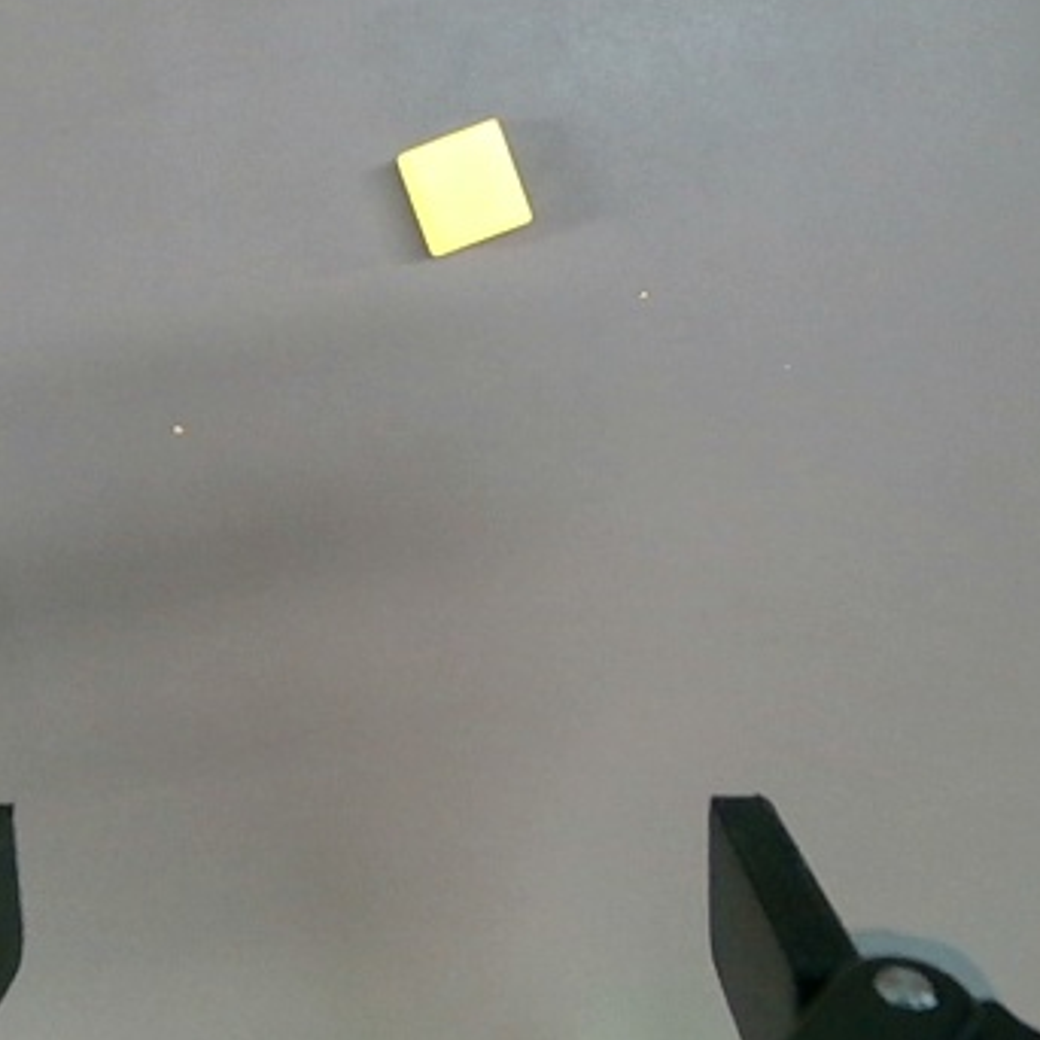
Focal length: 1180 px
Q1. How wide should I open the fingers to get around the yellow block at (466, 190)? (Unit: inches) No need to be exact.
A1. It measures about 2 inches.

Q2. How far is the yellow block at (466, 190) from me, looking through this camera? (Unit: inches) No need to be exact.
A2. 21 inches.

